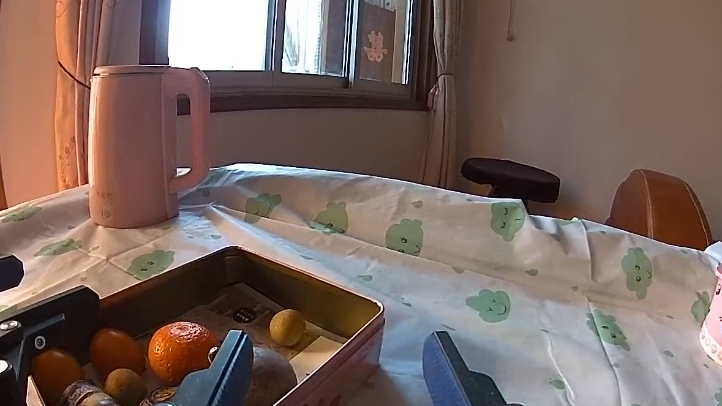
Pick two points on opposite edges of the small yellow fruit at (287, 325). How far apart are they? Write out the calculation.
True size: about 2.6 cm
Edge pixels: (287, 309), (287, 346)
Size in pixels = 346 - 309 = 37 px
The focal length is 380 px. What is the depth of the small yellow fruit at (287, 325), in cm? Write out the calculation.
Depth = focal length * true size / size in pixels = 380 * 2.6 / 37 = 26.7 cm
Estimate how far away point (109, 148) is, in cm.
40.7
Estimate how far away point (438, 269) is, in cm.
38.0
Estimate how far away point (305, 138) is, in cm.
160.2
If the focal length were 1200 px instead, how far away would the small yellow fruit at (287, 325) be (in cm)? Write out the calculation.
Depth = focal length * true size / size in pixels = 1200 * 2.6 / 37 = 84.3 cm
